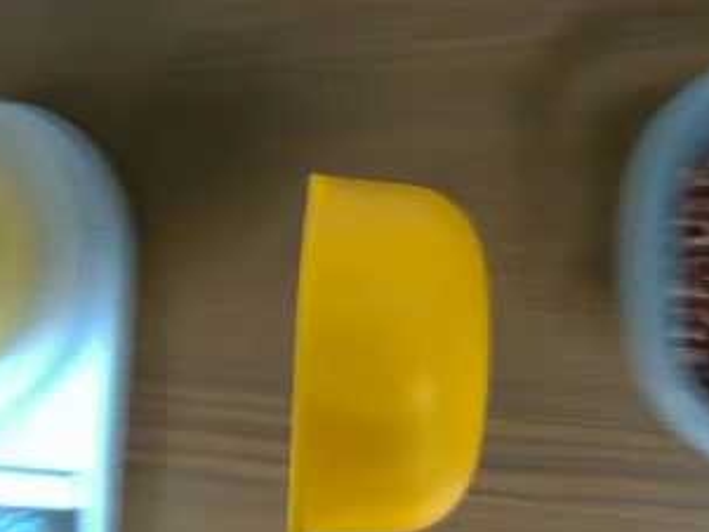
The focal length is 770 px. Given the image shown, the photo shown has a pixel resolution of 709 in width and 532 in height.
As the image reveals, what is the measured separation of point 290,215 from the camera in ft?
1.067

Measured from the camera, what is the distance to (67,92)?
1.203 ft

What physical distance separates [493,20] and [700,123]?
0.122m

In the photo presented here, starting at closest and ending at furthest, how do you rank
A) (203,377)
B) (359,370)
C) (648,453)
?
(359,370) → (648,453) → (203,377)

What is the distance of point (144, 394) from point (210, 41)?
16.2cm

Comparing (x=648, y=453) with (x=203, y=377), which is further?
(x=203, y=377)

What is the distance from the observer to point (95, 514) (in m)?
0.296

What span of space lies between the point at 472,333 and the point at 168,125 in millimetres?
273

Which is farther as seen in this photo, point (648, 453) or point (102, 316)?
point (102, 316)

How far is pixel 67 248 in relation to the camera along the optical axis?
30.5 cm

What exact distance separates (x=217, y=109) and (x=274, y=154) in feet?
0.119

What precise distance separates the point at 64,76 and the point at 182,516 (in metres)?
0.216

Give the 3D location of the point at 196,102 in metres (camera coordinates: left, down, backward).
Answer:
(0.072, -0.073, -0.348)

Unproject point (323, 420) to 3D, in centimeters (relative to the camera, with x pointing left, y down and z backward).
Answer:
(0.4, 2.1, -10.0)

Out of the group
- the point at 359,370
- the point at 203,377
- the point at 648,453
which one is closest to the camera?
the point at 359,370

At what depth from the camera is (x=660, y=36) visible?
30.5 centimetres

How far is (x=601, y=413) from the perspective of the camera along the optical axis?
279 mm

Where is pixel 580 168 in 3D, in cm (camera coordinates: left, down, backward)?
(-8.6, -3.7, -30.1)

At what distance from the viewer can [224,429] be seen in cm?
31.1

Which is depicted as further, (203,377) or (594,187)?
(203,377)

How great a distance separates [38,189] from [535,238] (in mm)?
200

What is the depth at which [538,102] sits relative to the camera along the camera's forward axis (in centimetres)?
31.1

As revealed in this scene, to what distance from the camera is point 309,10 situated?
344 mm
